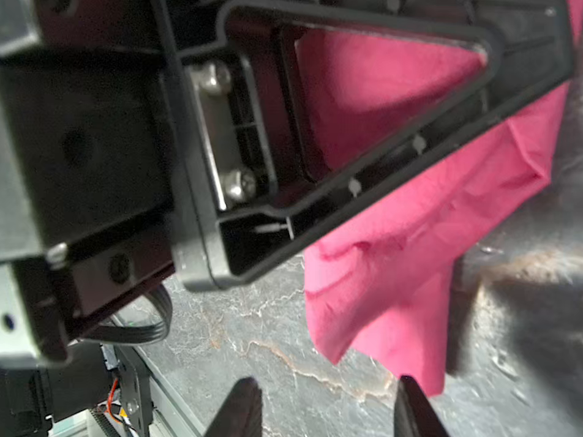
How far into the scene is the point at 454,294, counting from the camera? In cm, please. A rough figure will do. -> 11 cm.
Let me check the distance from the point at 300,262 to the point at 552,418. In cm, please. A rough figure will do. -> 10 cm.
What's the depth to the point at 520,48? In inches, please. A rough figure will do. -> 3 in.
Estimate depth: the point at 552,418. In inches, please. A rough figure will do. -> 4 in.
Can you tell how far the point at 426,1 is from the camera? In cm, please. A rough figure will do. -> 7 cm.
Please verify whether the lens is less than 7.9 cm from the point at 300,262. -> No.
